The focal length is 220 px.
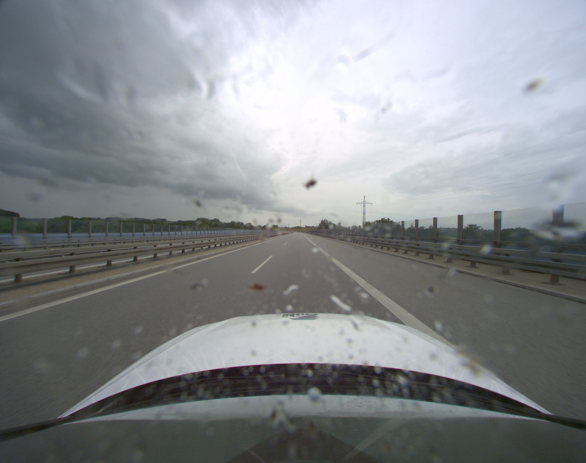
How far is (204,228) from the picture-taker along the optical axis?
50937 mm

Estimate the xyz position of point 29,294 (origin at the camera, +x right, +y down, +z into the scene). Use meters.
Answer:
(-6.25, 1.49, 5.12)

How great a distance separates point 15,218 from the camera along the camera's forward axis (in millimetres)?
16977

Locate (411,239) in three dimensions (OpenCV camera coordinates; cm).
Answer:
(813, 68, 1558)

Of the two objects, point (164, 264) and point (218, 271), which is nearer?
point (218, 271)

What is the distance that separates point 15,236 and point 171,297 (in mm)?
22353

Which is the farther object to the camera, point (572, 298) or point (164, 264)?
point (164, 264)

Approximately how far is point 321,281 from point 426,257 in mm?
7810

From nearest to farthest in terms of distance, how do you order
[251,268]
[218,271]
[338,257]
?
1. [218,271]
2. [251,268]
3. [338,257]

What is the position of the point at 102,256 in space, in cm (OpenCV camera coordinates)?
(-689, 92, 777)

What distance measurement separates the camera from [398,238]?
58.0 ft

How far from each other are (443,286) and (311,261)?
6.11 meters

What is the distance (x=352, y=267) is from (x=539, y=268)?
543 cm

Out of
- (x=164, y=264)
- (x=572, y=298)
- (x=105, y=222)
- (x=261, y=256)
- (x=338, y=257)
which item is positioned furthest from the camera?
(x=105, y=222)

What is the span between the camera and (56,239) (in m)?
20.0

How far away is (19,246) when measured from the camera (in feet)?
53.2

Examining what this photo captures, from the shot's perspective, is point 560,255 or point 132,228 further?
point 132,228

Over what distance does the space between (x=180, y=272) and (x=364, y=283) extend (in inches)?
266

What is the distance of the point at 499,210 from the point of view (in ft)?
28.6

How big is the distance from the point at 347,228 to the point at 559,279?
30.5 metres

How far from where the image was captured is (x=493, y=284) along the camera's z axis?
238 inches

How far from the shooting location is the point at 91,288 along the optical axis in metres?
6.09

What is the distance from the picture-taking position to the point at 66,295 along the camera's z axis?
17.7 feet
